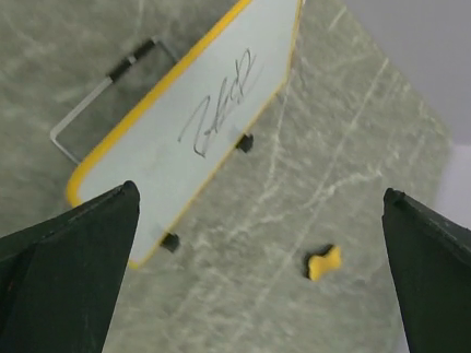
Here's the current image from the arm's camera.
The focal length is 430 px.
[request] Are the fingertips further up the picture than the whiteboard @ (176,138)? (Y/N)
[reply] N
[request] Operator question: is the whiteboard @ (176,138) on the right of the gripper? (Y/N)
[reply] N
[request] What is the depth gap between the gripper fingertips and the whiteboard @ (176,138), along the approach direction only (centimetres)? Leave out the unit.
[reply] 14.6
